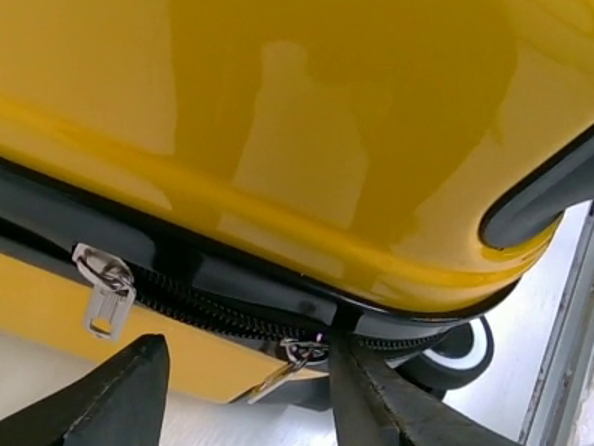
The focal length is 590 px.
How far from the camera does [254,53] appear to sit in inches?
3.73

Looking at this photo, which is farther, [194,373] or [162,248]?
[194,373]

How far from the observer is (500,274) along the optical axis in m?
0.14

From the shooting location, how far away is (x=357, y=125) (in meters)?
0.10

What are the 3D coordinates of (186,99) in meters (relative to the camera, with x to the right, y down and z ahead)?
(-0.019, -0.021, 0.104)

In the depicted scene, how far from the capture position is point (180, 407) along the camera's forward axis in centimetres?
24.4

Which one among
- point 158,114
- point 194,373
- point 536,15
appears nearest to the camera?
point 536,15

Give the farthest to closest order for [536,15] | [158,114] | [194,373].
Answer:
[194,373] > [158,114] > [536,15]

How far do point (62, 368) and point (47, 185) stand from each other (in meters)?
0.14

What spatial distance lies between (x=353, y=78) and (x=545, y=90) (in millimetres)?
29

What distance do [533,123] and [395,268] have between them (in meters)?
0.05

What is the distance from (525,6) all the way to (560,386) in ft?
1.03

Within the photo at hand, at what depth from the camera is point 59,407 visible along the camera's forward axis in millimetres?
90

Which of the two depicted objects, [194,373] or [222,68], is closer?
[222,68]

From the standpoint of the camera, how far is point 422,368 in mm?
265

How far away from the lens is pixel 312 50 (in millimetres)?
93

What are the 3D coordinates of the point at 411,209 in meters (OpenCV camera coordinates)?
(0.023, -0.002, 0.118)

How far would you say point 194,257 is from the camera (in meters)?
0.13

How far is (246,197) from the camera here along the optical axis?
12.1cm

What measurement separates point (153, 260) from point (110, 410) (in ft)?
0.15

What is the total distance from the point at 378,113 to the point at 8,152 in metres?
0.07

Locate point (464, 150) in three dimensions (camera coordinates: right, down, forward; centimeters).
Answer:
(2.9, -1.2, 10.4)

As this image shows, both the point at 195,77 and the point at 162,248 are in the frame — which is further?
the point at 162,248
